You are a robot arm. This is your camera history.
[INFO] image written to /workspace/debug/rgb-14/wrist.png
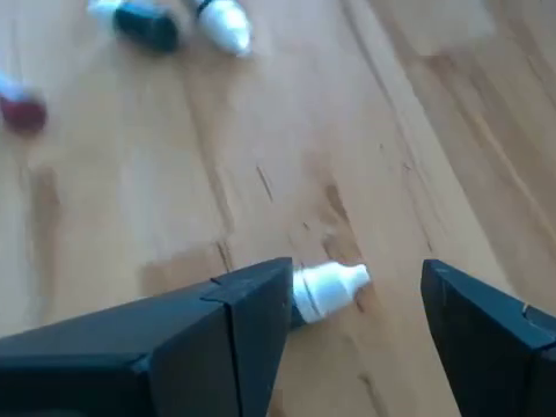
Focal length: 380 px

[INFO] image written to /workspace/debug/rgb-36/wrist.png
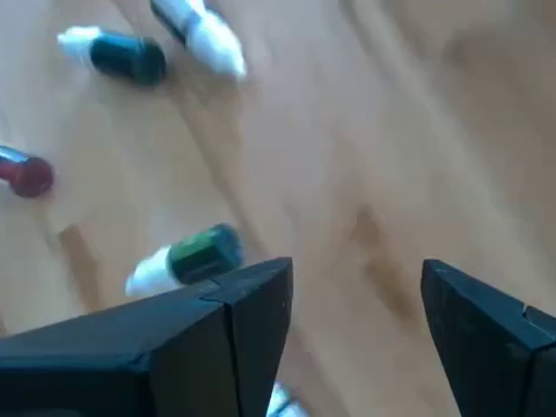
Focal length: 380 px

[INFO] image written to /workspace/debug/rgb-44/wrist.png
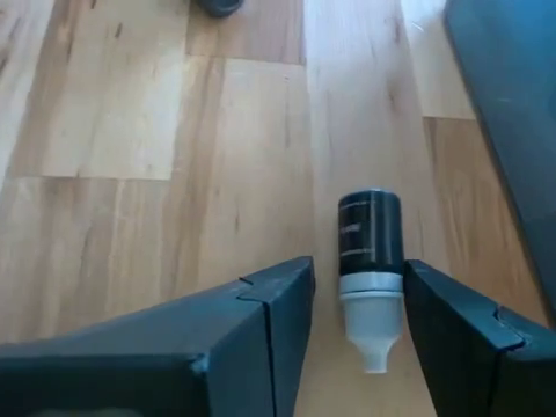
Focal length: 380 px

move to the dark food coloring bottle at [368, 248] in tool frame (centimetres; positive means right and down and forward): [0, -1, 0]
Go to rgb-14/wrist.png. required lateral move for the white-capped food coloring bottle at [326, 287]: left
